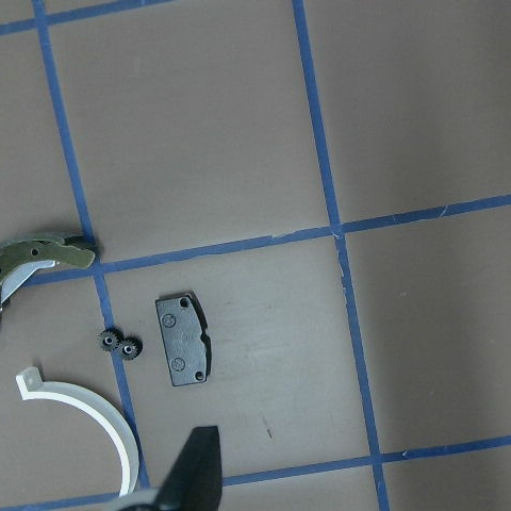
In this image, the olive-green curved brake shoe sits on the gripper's left.
